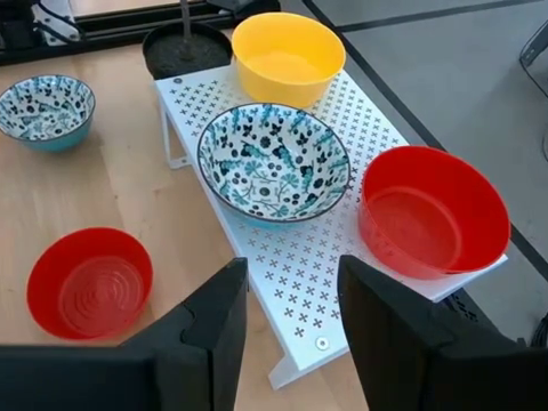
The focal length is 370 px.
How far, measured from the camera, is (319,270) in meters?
0.300

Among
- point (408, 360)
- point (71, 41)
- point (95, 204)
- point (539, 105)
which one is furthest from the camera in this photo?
point (539, 105)

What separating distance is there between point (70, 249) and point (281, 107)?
0.267 m

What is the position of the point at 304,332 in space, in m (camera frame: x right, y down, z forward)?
(0.022, 0.093, 0.270)

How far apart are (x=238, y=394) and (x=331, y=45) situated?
0.378 metres

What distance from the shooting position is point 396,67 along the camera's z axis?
2.144 m

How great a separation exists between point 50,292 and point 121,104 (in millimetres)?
306

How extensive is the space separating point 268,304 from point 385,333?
21.0 cm

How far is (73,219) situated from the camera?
1.419ft

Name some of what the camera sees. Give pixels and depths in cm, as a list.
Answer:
- red bowl (433, 211): 34.4 cm

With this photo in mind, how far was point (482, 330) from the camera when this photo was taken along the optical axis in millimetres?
65

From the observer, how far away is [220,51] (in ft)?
1.685

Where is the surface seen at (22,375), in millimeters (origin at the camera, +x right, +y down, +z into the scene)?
(-24, 16, 33)

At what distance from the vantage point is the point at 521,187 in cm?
175.3

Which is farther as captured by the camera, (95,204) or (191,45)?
(191,45)

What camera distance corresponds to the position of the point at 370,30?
2.325 m

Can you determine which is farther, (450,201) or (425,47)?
(425,47)

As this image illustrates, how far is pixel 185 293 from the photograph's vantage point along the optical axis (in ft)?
1.334
